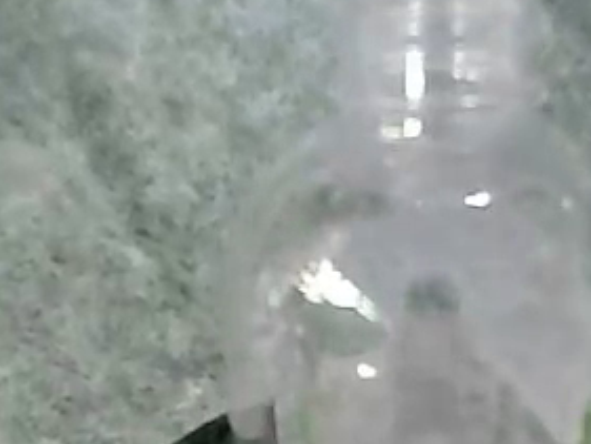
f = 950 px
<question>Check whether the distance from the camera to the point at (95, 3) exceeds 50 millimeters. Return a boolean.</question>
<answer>True</answer>
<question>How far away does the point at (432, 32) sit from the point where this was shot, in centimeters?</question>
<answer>About 10.4 centimeters from the camera.</answer>
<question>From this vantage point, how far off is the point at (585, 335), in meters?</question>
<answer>About 0.116 meters from the camera.</answer>
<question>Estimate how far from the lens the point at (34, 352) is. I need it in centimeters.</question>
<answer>Roughly 13.4 centimeters from the viewpoint.</answer>
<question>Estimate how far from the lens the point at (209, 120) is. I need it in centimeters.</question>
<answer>The camera is 11.9 centimeters from the point at (209, 120).</answer>
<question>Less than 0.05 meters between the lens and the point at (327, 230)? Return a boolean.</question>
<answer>False</answer>
